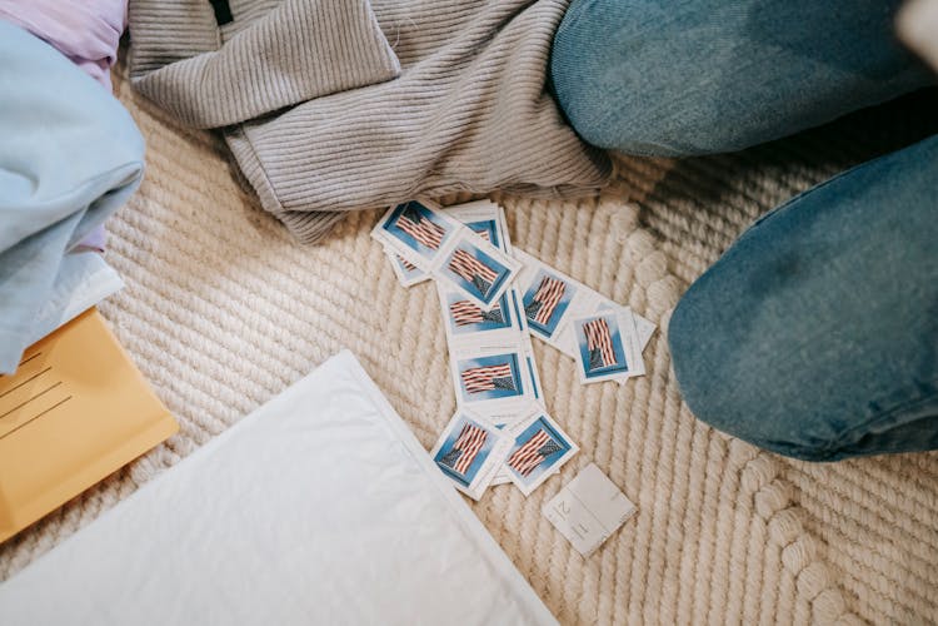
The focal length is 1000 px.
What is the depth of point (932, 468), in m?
0.37
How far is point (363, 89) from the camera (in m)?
0.36
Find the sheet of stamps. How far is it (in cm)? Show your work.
Pixel: (447, 251)
Edges: (385, 214), (508, 286)
Size in pixels = sqrt((508 - 385)^2 + (286 - 214)^2) = 143 px
True size: about 5.3 cm
Distance = focal length * true size / size in pixels = 1000 * 5.3 / 143 = 37.1 cm
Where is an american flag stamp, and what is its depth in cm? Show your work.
Pixel: (470, 452)
Edges: (470, 497), (472, 413)
Size in pixels = sqrt((472 - 470)^2 + (497 - 413)^2) = 84 px
True size: about 3.0 cm
Distance = focal length * true size / size in pixels = 1000 * 3.0 / 84 = 35.7 cm
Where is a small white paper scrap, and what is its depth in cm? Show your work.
Pixel: (588, 510)
Edges: (562, 533), (615, 486)
Size in pixels = sqrt((615 - 562)^2 + (533 - 486)^2) = 71 px
True size: about 2.6 cm
Distance = focal length * true size / size in pixels = 1000 * 2.6 / 71 = 36.6 cm
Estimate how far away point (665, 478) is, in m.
0.36
